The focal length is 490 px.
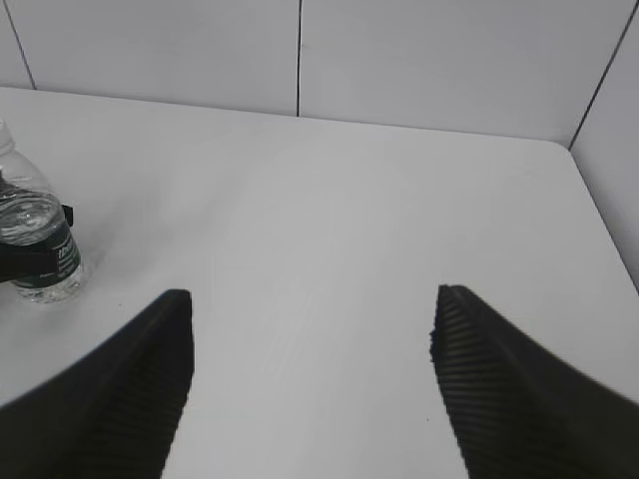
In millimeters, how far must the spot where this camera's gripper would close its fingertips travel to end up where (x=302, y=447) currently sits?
288

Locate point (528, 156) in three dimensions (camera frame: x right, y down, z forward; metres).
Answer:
(0.294, -0.092, 0.701)

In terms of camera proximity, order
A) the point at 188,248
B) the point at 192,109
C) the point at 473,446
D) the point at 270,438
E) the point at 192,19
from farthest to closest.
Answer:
the point at 192,109 > the point at 192,19 > the point at 188,248 > the point at 270,438 > the point at 473,446

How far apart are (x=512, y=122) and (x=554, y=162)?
81 mm

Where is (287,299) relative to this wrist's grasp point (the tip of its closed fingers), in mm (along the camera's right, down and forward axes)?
(-33, 51, 353)

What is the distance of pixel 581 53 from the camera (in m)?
0.631

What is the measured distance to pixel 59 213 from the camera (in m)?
0.421

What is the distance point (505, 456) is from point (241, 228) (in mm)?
479

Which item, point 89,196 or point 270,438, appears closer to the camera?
point 270,438

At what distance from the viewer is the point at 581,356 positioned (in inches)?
17.74

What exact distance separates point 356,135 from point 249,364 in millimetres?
400

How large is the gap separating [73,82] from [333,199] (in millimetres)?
451

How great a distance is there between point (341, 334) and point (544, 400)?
383mm

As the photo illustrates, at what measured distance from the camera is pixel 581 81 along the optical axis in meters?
0.658

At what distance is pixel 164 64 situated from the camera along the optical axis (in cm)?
70.5

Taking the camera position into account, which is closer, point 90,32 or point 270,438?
point 270,438

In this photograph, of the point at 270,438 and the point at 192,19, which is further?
the point at 192,19

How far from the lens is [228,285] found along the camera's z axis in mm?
481

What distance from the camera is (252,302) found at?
0.468 metres

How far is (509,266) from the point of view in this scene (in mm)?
530

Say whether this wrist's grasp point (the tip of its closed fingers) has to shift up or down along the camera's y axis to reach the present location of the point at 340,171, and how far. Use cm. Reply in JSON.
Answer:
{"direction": "up", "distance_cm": 9.1}

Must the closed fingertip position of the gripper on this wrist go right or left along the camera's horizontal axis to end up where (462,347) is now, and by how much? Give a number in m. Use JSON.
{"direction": "right", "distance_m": 0.030}

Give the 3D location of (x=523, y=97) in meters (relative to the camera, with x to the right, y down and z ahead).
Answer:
(0.279, -0.171, 0.682)

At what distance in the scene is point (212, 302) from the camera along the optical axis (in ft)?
1.527

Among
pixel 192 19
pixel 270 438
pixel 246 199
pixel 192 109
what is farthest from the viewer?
pixel 192 109

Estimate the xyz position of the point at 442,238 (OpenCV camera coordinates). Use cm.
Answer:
(13.8, 1.9, 55.8)

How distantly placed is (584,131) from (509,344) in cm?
70.5
